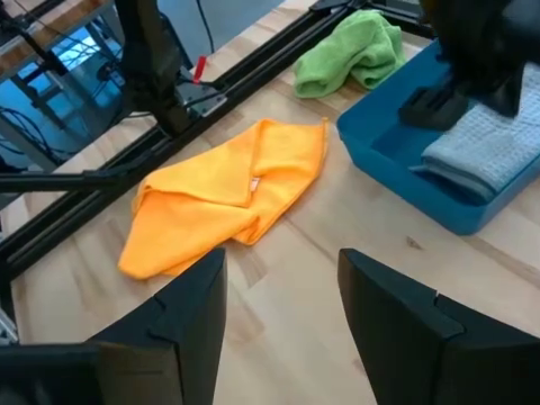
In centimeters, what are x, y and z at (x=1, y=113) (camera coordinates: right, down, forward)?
(-102.8, -34.2, 134.8)

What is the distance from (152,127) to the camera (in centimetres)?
65.8

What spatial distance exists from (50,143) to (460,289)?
2.65m

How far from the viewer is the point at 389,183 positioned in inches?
16.42

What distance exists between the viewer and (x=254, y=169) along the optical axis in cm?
49.5

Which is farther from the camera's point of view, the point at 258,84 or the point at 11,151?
the point at 11,151

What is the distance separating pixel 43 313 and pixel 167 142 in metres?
0.30

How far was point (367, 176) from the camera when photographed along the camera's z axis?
17.75 inches

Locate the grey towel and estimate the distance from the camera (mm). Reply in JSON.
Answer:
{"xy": [529, 125], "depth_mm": 379}

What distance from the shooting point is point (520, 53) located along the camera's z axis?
11.62 inches

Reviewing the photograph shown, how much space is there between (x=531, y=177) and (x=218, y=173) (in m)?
0.35

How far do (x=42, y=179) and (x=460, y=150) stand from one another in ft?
1.73

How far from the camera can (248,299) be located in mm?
408

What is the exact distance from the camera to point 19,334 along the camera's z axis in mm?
480

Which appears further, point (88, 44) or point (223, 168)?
point (88, 44)

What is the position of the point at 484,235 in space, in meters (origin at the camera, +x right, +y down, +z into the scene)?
(0.212, 0.033, 0.368)

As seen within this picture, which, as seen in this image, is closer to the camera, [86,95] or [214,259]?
[214,259]

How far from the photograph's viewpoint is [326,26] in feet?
2.12
